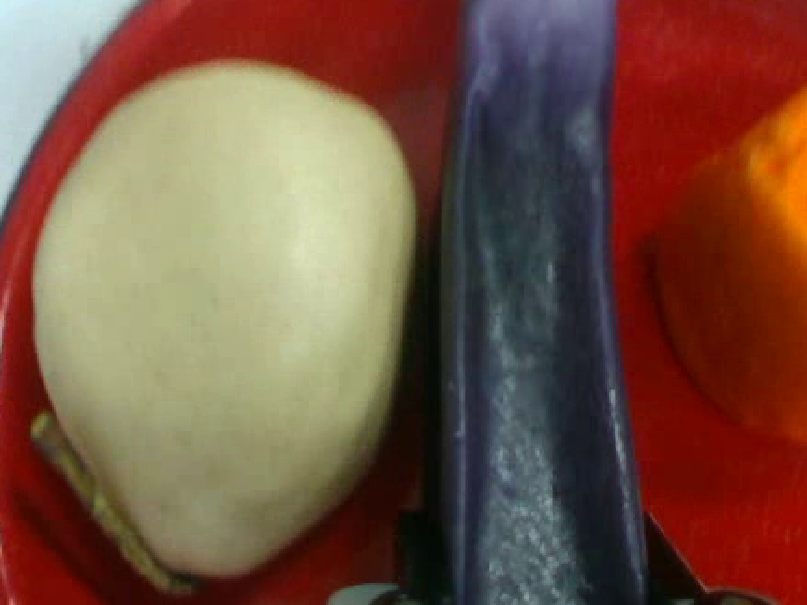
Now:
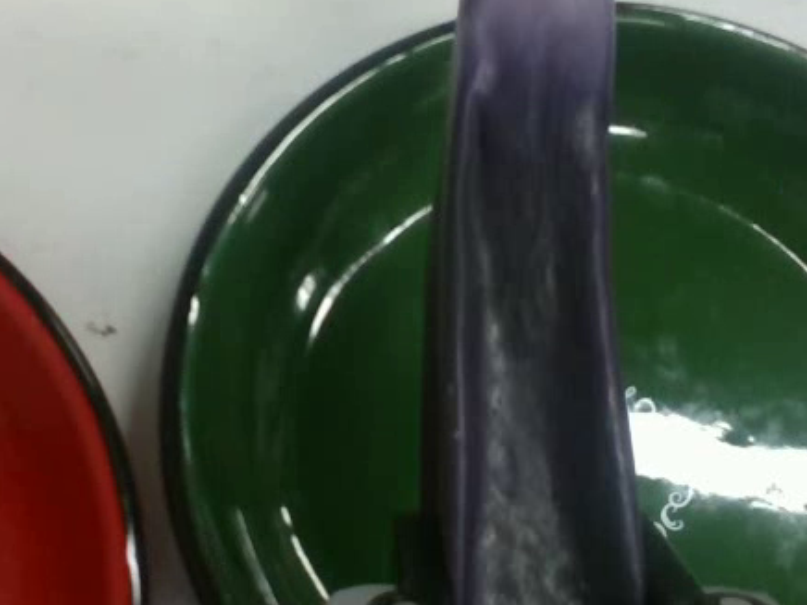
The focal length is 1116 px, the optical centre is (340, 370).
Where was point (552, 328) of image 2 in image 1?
moved
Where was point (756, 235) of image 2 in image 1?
out of view
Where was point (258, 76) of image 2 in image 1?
out of view
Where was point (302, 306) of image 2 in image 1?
out of view
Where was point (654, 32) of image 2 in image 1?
out of view
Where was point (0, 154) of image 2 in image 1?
out of view
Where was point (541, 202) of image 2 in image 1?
moved
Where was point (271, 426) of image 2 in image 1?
out of view
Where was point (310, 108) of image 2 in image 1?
out of view
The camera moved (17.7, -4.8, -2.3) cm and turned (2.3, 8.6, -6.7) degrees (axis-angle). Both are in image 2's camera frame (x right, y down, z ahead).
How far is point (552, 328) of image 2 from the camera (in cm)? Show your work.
In image 1: it moved, so can't triangulate
Estimated depth ≈ 17.0 cm
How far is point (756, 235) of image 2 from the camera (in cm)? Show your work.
In image 1: out of view, so can't triangulate
Estimated depth ≈ 31.3 cm
